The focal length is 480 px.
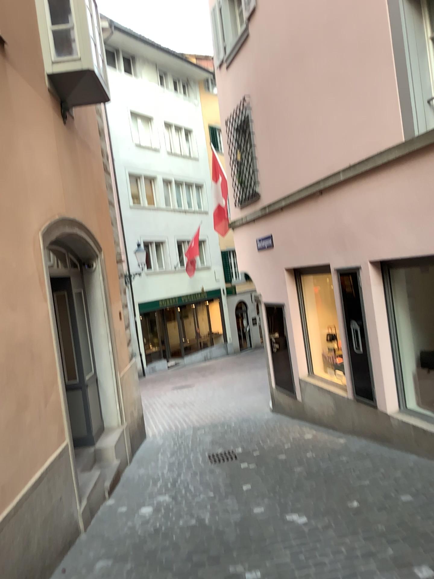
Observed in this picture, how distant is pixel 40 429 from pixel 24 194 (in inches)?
73.2

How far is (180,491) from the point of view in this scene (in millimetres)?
4973

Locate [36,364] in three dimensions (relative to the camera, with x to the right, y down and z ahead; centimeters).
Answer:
(-139, 58, 367)

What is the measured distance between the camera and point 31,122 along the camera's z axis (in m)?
4.24

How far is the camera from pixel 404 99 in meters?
4.51

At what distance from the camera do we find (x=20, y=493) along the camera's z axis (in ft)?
10.0

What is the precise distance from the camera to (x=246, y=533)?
150 inches

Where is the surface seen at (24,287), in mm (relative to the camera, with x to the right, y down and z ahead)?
(-1466, -4, 3660)

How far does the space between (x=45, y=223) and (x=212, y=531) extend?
9.98 ft

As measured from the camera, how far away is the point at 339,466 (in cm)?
498

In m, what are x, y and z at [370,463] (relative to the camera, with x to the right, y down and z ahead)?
(1.55, 1.78, 4.88)

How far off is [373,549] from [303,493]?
1275mm

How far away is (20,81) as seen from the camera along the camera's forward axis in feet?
13.4

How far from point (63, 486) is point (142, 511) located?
0.91 metres

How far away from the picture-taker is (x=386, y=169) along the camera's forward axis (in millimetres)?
4797

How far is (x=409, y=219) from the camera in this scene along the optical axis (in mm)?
4633
